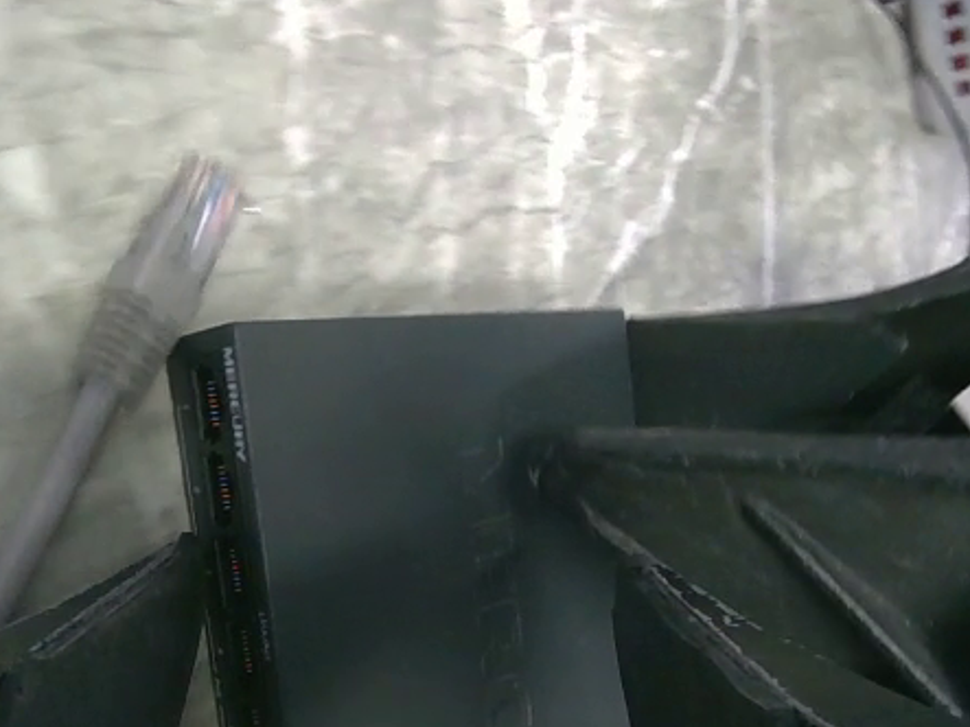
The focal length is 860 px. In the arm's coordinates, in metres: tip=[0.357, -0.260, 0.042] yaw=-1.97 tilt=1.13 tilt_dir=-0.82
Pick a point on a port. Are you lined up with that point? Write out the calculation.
Port: pixel (222, 491)
Spot straight below the gripper: (394, 566)
Error right in the image ≈ -0.029 m
Error up in the image ≈ 0.013 m
Image right, in the arm's axes = (cos(yaw), sin(yaw)) = (cos(-1.97), sin(-1.97)) = (-0.389, -0.921)
Image up, in the arm's axes = (-sin(yaw), cos(yaw)) = (0.921, -0.389)
Move = error right * image right + error up * image up = -0.029 * (-0.389, -0.921) + 0.013 * (0.921, -0.389) = (0.023, 0.022) m
New position = tip + move = (0.357, -0.260) + (0.023, 0.022) = (0.380, -0.238) m
Distance to move = sqrt(0.023^2 + 0.022^2) = 0.032 m
Lined up (within 0.02 m)? 0.032 >= 0.02, so no
